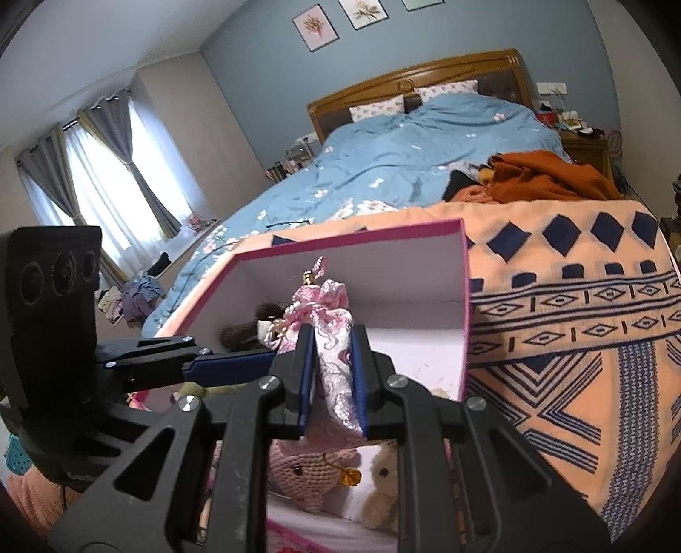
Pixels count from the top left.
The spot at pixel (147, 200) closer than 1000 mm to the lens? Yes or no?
no
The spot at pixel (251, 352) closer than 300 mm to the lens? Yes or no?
yes
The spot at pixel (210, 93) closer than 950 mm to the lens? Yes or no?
no
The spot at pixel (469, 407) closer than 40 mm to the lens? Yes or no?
no
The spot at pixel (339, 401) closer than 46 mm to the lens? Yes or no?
no
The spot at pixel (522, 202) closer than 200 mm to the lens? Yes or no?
no
